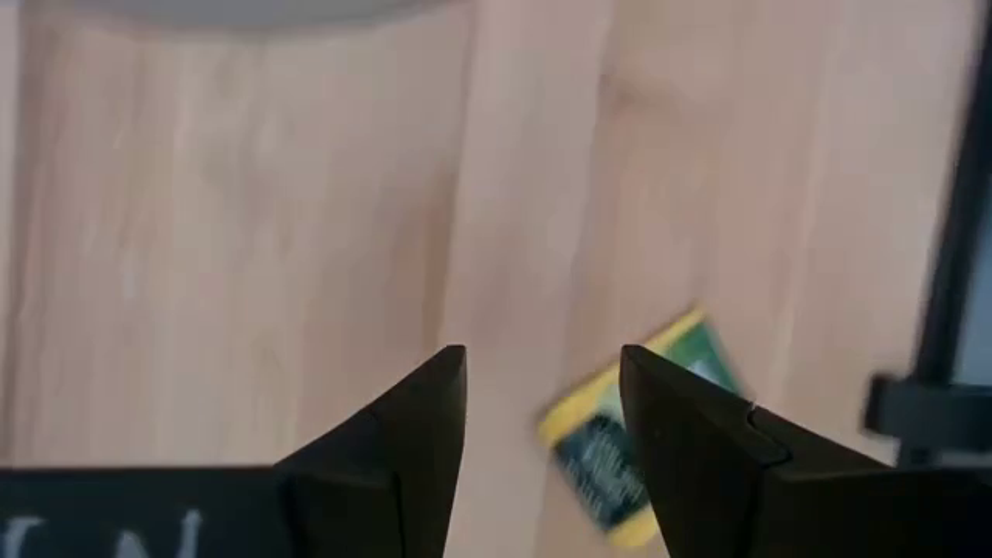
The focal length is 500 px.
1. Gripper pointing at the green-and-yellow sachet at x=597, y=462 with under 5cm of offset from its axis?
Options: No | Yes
No
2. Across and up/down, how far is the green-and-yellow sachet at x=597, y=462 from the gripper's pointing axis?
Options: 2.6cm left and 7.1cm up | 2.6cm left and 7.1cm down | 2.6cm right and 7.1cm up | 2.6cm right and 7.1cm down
2.6cm right and 7.1cm down
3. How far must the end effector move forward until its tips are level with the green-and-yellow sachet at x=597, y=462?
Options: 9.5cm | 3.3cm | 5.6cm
5.6cm
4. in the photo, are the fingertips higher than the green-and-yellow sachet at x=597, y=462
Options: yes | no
yes
